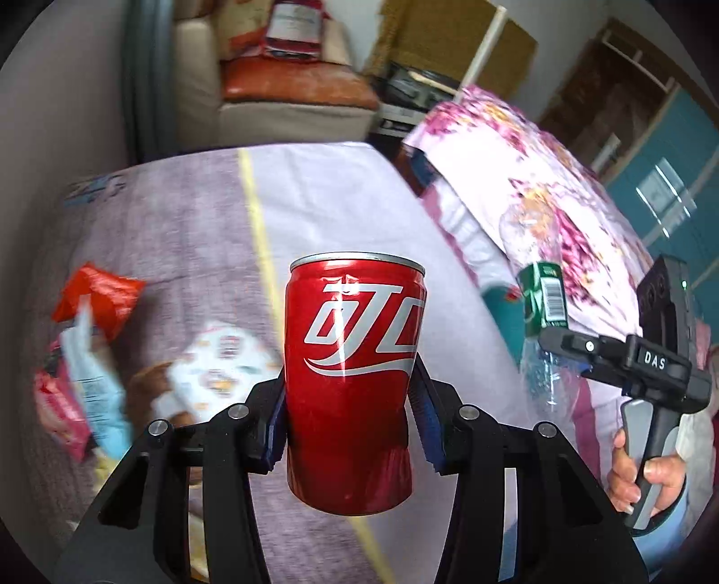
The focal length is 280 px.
<question>Where along the depth axis is the patterned paper plate @ 225,360, counting from the camera? In centimetres, please. A rough figure will do.</question>
<answer>~19 centimetres</answer>
<question>closer one? the sofa @ 292,99 / the purple-grey tablecloth @ 337,202</question>
<answer>the purple-grey tablecloth</answer>
<question>Out of the red soda can @ 353,360 and the floral cloth @ 539,180, which is closer in?</question>
<answer>the red soda can</answer>
<question>How distant is the floral cloth @ 539,180 from the patterned paper plate @ 225,360? In centimetres, please. A rough figure will do.</question>
<answer>~75 centimetres</answer>
<question>What's the z-distance of the bottle @ 542,315 from the camera? In centimetres, please. A rough figure will do.</question>
<answer>~16 centimetres</answer>
<question>What's the depth to point 474,256? In centimetres, please. A rough figure will do.</question>
<answer>~67 centimetres</answer>
<question>If you measured from the camera, would point 324,442 or point 508,488 be closer?</question>
<answer>point 324,442</answer>
<question>Is point 321,194 more in the foreground than point 328,327? Answer yes or no.</question>
<answer>no</answer>
